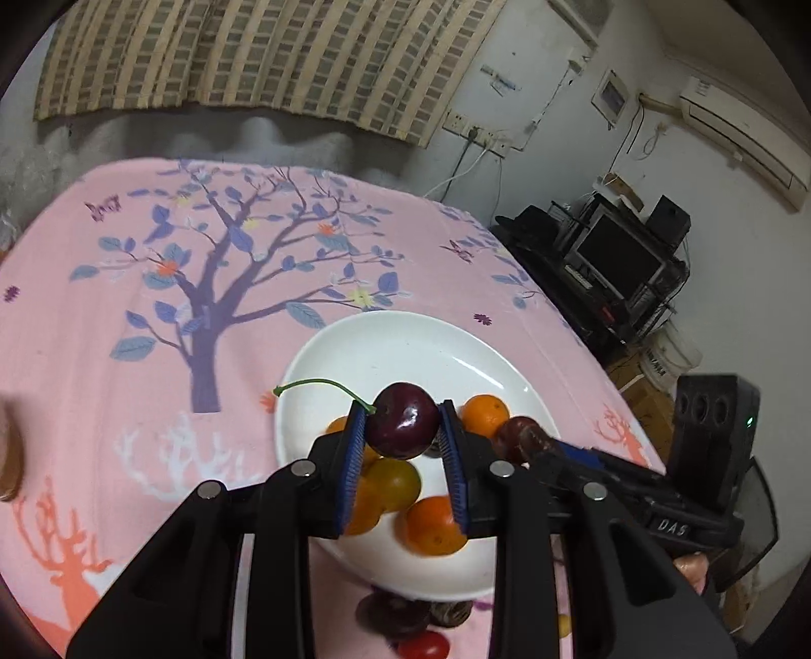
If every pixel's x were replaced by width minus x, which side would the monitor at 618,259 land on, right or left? Left.
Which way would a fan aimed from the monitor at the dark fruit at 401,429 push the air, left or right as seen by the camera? Left.
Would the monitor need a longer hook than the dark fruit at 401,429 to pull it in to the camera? Yes.
